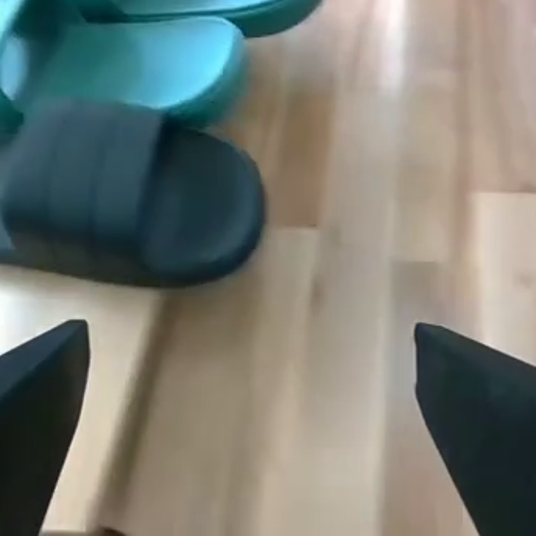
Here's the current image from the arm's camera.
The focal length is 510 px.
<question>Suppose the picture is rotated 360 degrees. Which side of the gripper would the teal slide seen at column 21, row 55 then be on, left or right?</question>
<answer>left</answer>
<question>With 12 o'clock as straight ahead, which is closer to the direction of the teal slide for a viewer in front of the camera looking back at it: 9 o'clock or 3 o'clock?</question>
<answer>3 o'clock</answer>
